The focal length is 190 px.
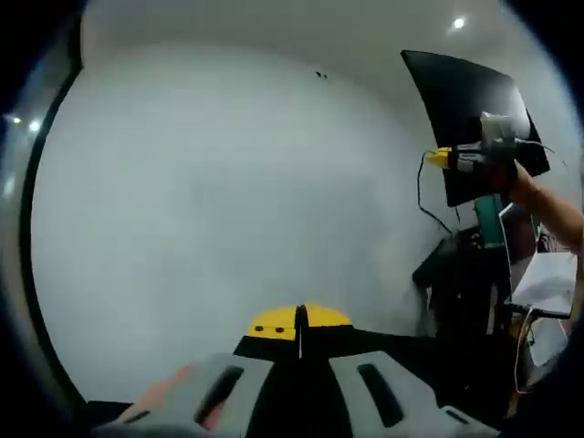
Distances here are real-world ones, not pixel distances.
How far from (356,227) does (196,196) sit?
2.318 feet

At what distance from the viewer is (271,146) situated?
0.76 meters

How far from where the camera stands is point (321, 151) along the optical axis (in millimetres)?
915

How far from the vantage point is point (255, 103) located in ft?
2.57

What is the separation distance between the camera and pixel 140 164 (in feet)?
1.50

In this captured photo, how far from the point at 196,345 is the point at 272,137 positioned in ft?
2.73

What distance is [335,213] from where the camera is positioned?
2.785ft

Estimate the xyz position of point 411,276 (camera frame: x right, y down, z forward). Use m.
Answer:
(0.760, 0.377, 1.080)

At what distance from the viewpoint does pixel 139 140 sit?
0.46 meters

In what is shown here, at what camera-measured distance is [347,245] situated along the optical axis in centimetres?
83.9

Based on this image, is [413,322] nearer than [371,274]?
No

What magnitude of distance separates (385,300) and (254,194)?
0.85m

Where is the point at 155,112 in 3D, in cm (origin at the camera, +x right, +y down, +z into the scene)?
(-54.3, -41.4, 50.8)

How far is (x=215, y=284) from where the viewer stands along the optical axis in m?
0.52

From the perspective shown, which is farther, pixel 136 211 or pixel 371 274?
pixel 371 274

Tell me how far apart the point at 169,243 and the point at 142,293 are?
0.17 metres

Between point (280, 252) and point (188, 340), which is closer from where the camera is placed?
point (188, 340)
